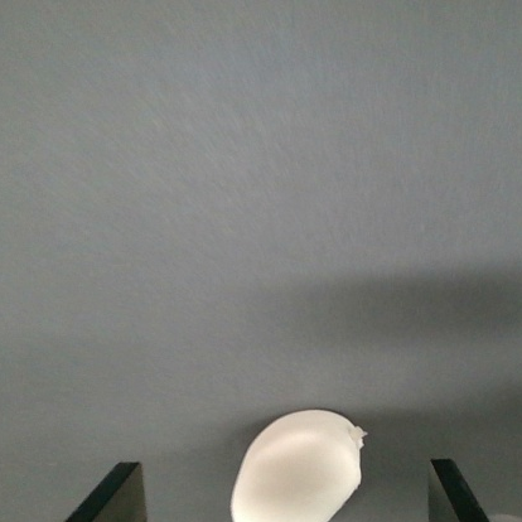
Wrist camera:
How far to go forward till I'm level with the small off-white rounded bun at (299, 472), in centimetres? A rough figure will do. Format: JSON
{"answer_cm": 4}
